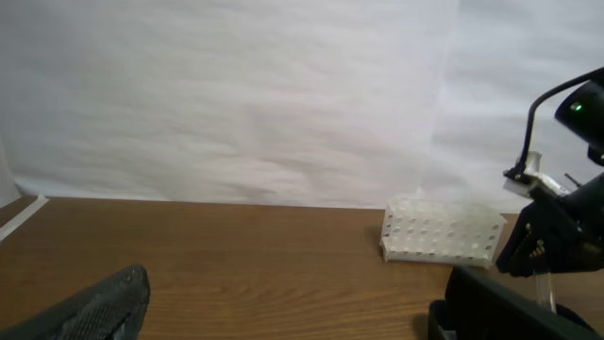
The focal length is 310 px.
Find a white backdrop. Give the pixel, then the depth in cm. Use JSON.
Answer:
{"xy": [236, 94], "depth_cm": 59.2}

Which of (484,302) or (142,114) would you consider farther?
(142,114)

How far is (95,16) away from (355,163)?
558 mm

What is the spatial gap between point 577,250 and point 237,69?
544 millimetres

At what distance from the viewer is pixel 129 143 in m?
0.63

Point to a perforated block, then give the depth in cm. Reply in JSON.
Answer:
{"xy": [441, 231], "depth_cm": 49.9}

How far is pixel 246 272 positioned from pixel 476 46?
57.5 cm

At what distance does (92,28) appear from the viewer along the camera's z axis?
21.39 inches

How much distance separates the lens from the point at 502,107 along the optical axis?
0.61m

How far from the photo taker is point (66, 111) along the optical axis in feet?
1.97

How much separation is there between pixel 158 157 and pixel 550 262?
0.66 metres

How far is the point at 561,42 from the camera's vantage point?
0.57m

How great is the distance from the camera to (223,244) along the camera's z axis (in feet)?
1.77

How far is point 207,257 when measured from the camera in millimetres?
502

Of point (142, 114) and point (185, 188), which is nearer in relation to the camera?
point (142, 114)

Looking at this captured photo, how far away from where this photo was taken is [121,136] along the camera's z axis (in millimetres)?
621

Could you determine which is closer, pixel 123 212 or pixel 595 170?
pixel 123 212

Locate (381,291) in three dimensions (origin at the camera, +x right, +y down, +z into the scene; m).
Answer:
(0.126, 0.178, 0.449)

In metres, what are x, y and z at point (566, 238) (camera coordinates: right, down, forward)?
(0.269, 0.067, 0.301)
